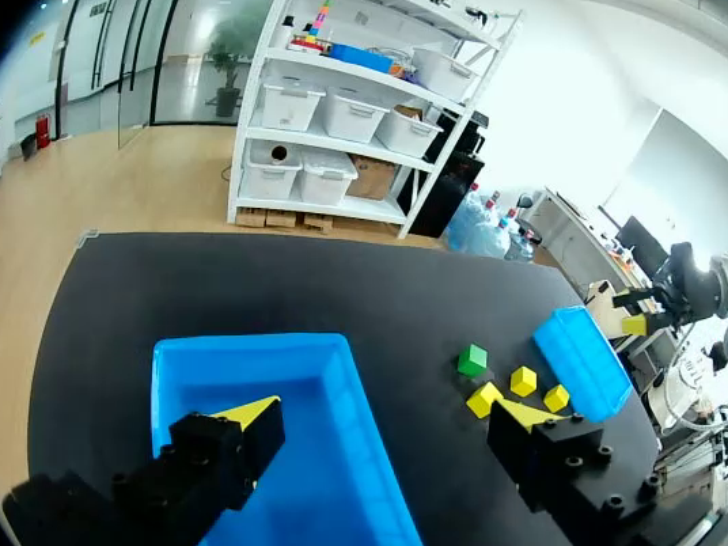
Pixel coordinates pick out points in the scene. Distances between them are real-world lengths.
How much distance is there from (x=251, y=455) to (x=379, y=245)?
1.436ft

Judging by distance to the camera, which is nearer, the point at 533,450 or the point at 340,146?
the point at 533,450

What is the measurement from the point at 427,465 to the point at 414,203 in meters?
1.67

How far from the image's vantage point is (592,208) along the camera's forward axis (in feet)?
8.79

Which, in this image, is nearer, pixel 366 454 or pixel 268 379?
pixel 366 454

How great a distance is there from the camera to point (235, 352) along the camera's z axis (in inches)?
8.47

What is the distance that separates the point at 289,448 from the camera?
21.9 centimetres

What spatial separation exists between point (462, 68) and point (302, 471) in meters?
1.67

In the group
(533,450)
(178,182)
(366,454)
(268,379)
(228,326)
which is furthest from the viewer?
(178,182)

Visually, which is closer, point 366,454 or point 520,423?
point 520,423

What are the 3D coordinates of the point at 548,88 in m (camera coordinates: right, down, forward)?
(1.577, -1.709, 1.766)

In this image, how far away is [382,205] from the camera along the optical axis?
1822mm

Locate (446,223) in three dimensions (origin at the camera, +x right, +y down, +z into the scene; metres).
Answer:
(0.592, -0.368, 2.006)

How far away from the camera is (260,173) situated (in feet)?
4.36

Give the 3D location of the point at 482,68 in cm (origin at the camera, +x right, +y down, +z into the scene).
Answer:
(75.9, -141.5, 145.2)

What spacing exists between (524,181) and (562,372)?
8.714 ft

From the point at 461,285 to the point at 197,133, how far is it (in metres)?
2.82

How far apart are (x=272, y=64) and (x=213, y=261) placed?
158.3 centimetres

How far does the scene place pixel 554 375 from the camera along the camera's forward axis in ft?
1.36

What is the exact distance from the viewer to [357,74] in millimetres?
1108

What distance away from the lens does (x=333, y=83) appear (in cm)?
141.4

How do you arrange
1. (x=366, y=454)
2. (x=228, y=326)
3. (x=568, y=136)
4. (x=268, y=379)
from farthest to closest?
(x=568, y=136) > (x=228, y=326) > (x=268, y=379) > (x=366, y=454)

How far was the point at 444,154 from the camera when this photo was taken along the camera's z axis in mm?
1525
